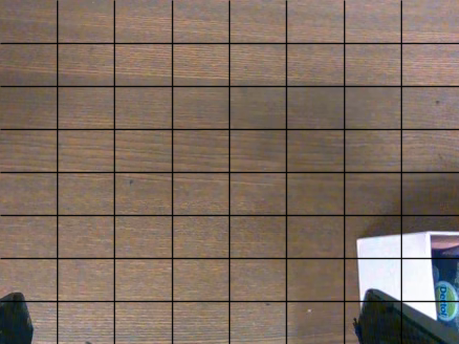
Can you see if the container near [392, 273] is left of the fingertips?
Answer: No.
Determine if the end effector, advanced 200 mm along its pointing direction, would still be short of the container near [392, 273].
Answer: No.
